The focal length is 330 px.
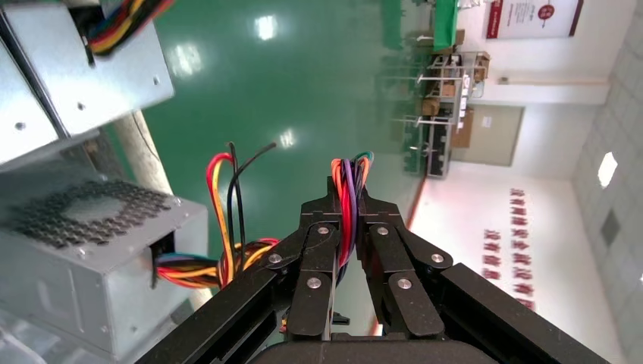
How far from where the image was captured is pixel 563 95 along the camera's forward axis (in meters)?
5.061

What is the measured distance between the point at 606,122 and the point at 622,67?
754 millimetres

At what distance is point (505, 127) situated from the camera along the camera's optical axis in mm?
5627

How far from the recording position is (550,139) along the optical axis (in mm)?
5526

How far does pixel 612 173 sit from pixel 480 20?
9.429 ft

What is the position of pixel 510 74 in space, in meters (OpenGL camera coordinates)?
(3.010, 1.781, -5.273)

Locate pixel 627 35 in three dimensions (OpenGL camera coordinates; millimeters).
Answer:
(4201, 2076, -4539)

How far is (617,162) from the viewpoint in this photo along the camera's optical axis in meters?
4.425

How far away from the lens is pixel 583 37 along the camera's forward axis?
472.6 cm

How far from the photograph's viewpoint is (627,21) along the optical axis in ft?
14.730

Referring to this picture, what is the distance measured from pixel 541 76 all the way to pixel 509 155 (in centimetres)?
139.4

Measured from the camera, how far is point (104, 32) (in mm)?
191

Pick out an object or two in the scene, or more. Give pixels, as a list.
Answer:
- power supply [98,265]

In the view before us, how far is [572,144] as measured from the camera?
546.4cm

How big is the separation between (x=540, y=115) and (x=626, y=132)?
122.3 centimetres
